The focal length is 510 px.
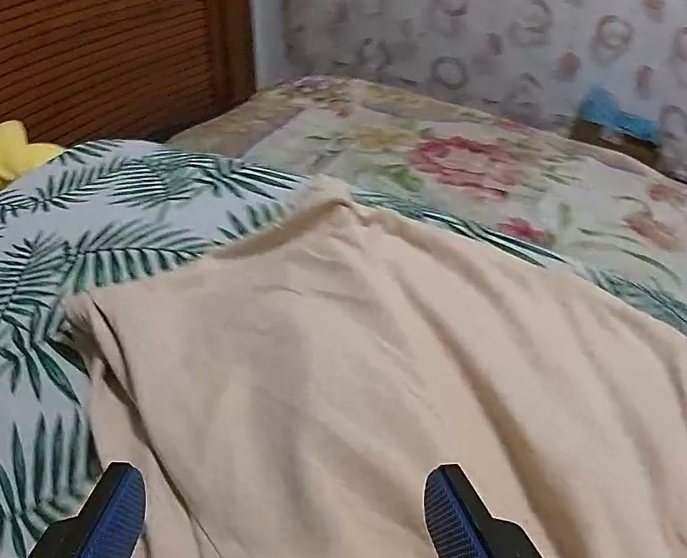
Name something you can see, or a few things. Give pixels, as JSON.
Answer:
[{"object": "garment", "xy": [372, 407]}]

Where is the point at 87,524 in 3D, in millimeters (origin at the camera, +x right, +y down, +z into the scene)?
(-47, 45, 80)

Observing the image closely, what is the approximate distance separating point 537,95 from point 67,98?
1592mm

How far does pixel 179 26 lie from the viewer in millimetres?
1102

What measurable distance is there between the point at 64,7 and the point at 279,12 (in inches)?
54.77

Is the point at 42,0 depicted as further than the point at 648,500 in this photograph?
Yes

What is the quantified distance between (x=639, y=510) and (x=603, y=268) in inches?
30.37

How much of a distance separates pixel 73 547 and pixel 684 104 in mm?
2051

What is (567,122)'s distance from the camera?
1775mm

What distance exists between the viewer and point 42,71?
811 millimetres

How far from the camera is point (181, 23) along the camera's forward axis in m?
1.104

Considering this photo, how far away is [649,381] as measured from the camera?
0.204 m

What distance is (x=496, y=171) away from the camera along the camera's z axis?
3.618ft

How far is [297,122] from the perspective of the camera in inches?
47.94

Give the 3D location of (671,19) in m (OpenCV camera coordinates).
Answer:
(1.165, -0.937, 1.374)

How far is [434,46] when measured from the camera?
72.82 inches

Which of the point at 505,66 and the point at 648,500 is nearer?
the point at 648,500

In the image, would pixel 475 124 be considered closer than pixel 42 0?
No
